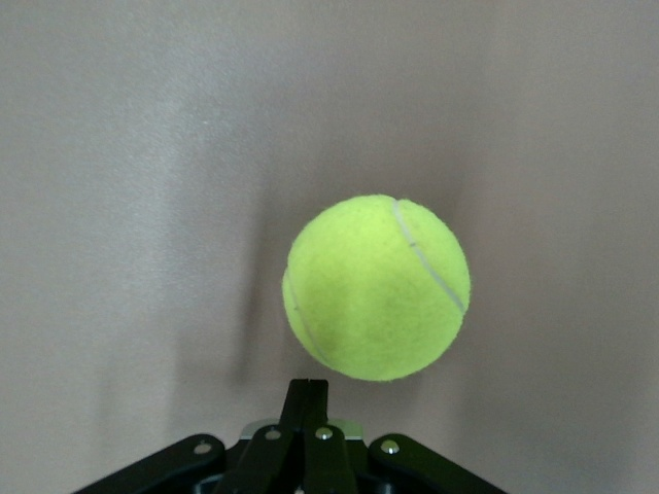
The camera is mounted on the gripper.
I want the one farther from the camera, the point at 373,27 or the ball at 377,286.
the point at 373,27
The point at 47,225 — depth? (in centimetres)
14.0 centimetres
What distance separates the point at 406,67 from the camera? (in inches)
6.1 inches
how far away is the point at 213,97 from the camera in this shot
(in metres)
0.145 metres
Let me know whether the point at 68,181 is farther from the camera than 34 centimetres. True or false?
false
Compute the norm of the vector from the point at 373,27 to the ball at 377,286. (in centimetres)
10.3 centimetres
